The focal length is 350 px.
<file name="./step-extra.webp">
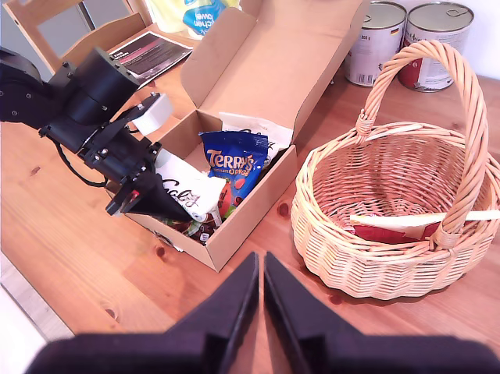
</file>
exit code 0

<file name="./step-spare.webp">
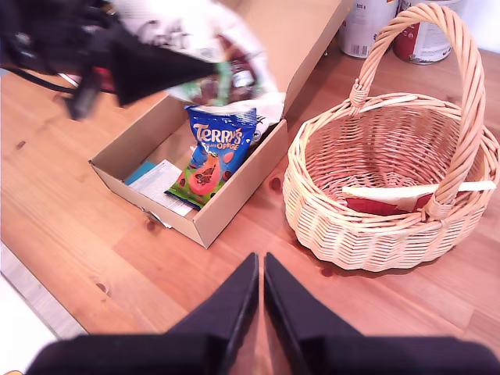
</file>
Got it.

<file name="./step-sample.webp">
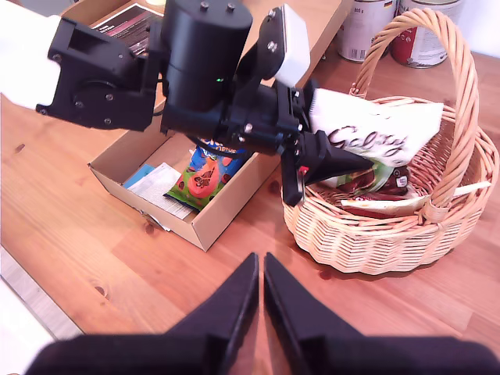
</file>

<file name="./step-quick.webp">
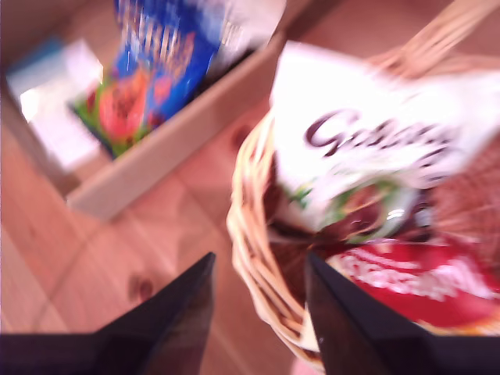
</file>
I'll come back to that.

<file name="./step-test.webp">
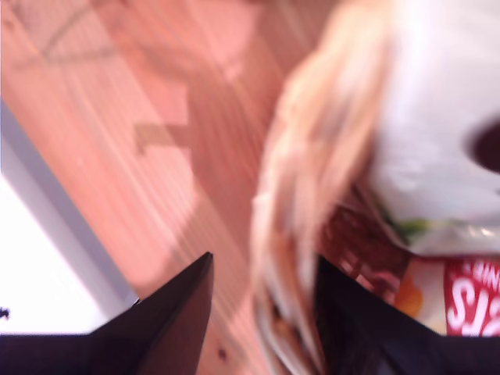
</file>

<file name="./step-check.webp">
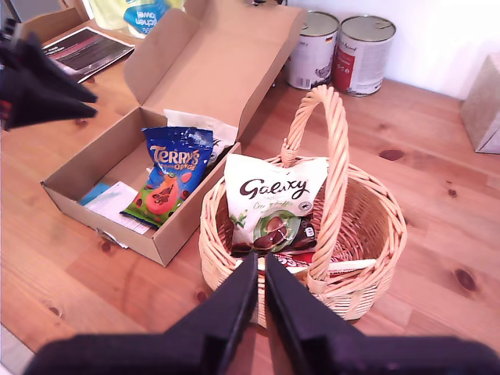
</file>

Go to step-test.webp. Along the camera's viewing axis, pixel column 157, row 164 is 21.5 cm out.
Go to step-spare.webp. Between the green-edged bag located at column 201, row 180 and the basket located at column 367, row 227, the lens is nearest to the basket.
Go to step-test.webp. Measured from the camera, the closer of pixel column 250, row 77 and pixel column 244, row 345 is pixel column 250, row 77.
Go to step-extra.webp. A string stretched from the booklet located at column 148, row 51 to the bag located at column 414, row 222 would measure 79.4 cm.
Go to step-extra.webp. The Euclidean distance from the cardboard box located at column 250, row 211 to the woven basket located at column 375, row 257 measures 19.0 cm.
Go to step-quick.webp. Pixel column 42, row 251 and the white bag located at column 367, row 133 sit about 27.6 cm from each other.
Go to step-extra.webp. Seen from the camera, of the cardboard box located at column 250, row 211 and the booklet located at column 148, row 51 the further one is the booklet.
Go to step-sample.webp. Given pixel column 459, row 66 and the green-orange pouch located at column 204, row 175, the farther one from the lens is the green-orange pouch located at column 204, row 175.
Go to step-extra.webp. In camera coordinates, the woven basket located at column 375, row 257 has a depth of 32.1 cm.
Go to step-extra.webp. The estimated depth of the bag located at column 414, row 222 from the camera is 31.9 cm.
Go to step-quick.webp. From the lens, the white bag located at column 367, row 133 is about 19.2 cm away.
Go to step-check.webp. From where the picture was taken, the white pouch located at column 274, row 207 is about 38.7 cm away.
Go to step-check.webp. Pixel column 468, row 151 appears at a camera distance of 60.0 cm.
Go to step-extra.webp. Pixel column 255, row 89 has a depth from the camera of 57.1 cm.
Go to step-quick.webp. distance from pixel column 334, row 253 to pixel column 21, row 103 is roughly 31.8 cm
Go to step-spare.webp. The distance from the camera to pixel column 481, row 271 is 40.1 cm.
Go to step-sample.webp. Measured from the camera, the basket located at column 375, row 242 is 33.5 cm away.
